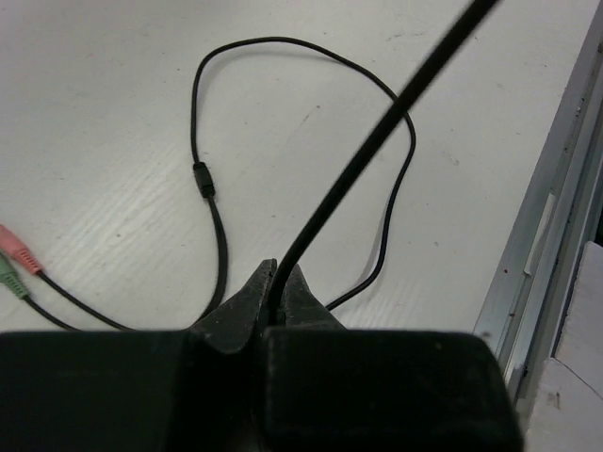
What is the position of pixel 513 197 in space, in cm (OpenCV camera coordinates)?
(15.1, -2.2, 25.4)

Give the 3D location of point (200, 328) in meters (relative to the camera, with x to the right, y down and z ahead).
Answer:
(-0.021, 0.022, 0.083)

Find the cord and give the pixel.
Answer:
(320,212)

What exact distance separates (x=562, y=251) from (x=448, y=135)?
11.0cm

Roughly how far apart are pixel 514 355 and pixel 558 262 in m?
0.075

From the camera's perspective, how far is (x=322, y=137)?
0.813 feet

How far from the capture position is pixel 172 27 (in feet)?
0.867

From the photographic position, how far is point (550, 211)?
258 millimetres

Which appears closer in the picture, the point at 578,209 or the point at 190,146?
the point at 190,146

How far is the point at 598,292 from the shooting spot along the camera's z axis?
0.233m

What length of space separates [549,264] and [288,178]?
18.0 centimetres

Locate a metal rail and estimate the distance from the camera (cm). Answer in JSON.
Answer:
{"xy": [546, 217], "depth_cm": 25.5}

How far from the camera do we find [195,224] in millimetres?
211

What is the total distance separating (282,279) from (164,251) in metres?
0.105

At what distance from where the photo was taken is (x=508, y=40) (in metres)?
0.317

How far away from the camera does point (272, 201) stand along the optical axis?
0.224 metres

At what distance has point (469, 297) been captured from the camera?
220 mm

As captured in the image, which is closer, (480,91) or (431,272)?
(431,272)

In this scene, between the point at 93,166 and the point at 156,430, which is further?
the point at 93,166
